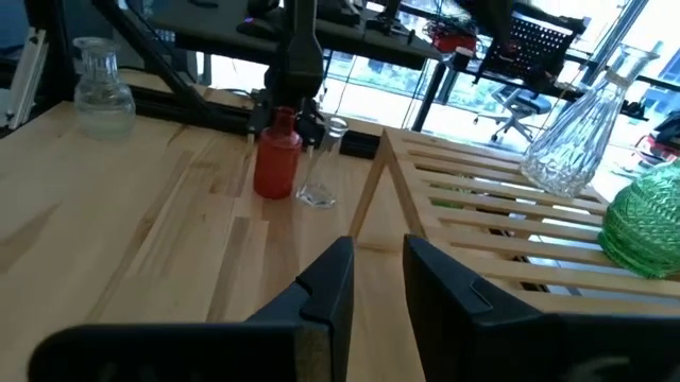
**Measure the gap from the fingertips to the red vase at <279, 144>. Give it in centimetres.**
Looks like 37.7 centimeters.

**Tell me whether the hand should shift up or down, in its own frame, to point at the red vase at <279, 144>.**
For pointing at the red vase at <279, 144>, the required vertical shift in the tool frame is down.

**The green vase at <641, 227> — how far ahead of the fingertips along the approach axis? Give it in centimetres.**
13.6 centimeters from the fingertips.

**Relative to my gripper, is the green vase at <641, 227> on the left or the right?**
Right.

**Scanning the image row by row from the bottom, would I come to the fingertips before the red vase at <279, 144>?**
Yes.

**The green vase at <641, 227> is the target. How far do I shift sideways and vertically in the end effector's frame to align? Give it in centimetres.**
Move the gripper 21.1 centimeters right and 6.0 centimeters down.

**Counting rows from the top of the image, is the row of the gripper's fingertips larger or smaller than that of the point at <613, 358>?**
The row number is smaller for the gripper's fingertips.

